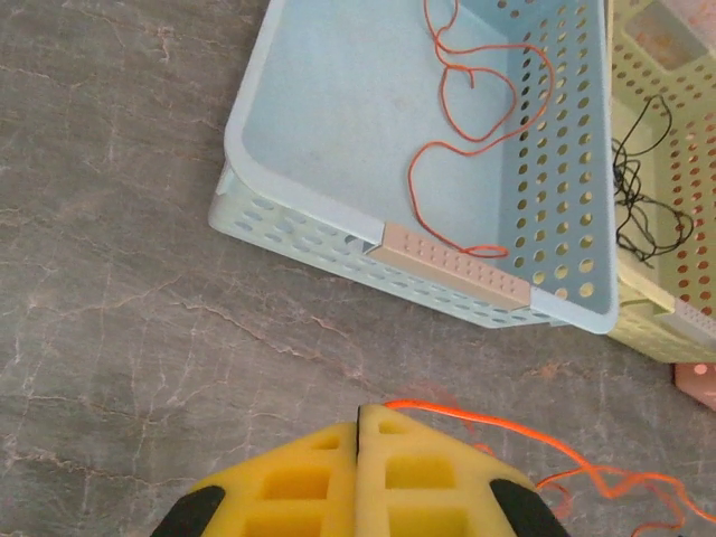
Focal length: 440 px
What's the distance from my viewpoint to the spot at pixel 43,369? Answer in inches. No need to be exact. Spell it out. Seven inches
Under 10 inches from the camera, the spot at pixel 297,203? Yes
Which object has the greater depth, the spot at pixel 46,36 or the spot at pixel 354,162? The spot at pixel 354,162
how far away is the spot at pixel 335,195 from the camera in this shot
Answer in inches. No need to be exact. Spell it out. Ten inches
How far into the scene is the spot at pixel 64,105, counting from the camera? Answer in inches. No need to be exact. Spell it out. Eight inches
How far is the spot at pixel 64,105 to the spot at pixel 43,369? Answer in inches. No need to be exact. Spell it out. Five inches
What distance separates the spot at pixel 521,407 from the camera? Answer in inches. No need to be exact. Spell it out. Twelve inches
Estimate the distance that separates the spot at pixel 335,195 and the spot at pixel 354,162. Answer in inches. No need to be exact. Spell it out. One inch
